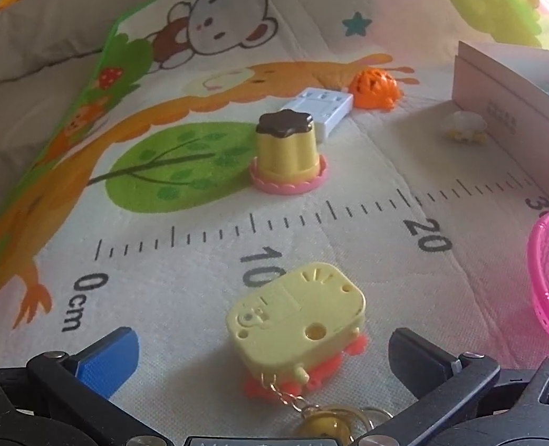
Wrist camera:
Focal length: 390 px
Locate a cartoon mat and estimate the distance from the camera (centimeters).
[314, 225], 23.9 centimeters
Estimate the distance from the camera to pixel [276, 379]. Tell me briefly.
It's about 14.1 centimeters away.
Where in the image do you see an orange shell-like toy, and how far from the camera (in centimeters)?
[374, 90], 36.1 centimeters
Point to a white block, then give the depth in centimeters.
[321, 106], 33.8 centimeters
dist pixel [408, 371] to pixel [459, 149]? Tell me briefly.
That's roughly 24.1 centimeters.
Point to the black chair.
I can't find the black chair in this picture.
